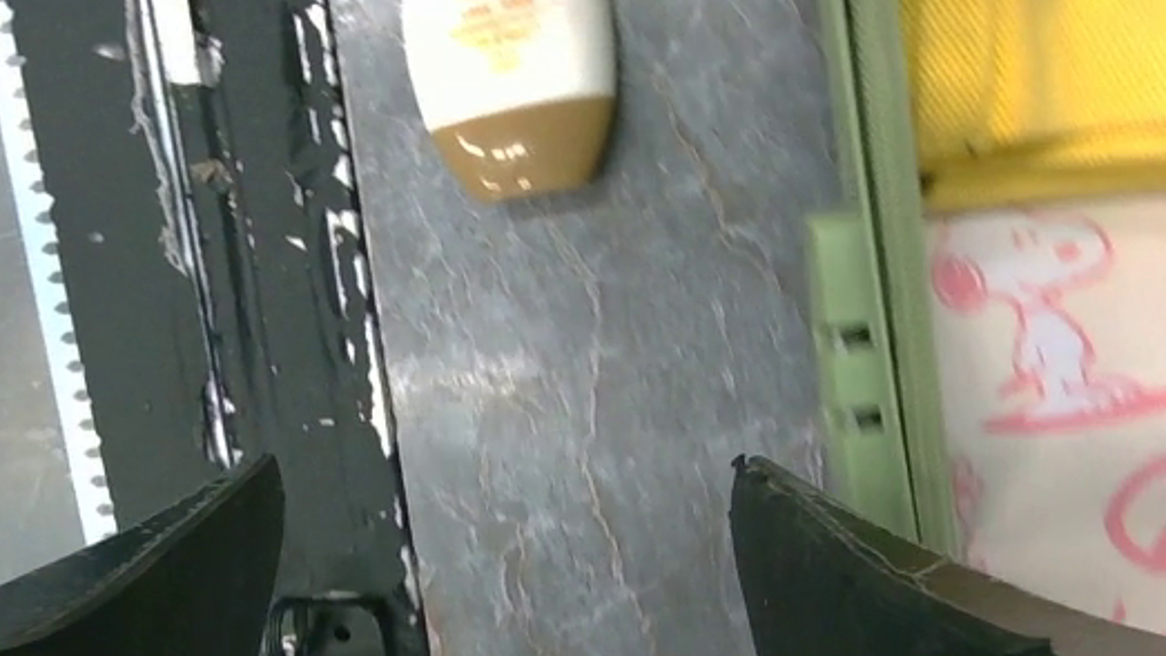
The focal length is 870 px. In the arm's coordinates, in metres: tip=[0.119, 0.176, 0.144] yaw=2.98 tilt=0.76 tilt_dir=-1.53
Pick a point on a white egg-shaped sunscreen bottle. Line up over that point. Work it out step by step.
White egg-shaped sunscreen bottle: at (507, 23)
Spot straight below the gripper: (586, 359)
Error right in the image ≈ -0.021 m
Error up in the image ≈ 0.099 m
Image right, in the arm's axes = (cos(yaw), sin(yaw)) = (cos(2.98), sin(2.98)) = (-0.987, 0.161)
Image up, in the arm's axes = (-sin(yaw), cos(yaw)) = (-0.161, -0.987)
Move = error right * image right + error up * image up = -0.021 * (-0.987, 0.161) + 0.099 * (-0.161, -0.987) = (0.005, -0.101) m
New position = tip + move = (0.119, 0.176) + (0.005, -0.101) = (0.124, 0.075) m
Length of the move = sqrt(0.005^2 + (-0.101)^2) = 0.101 m
Lined up to begin with (within 0.02 m)? 0.101 >= 0.02, so no
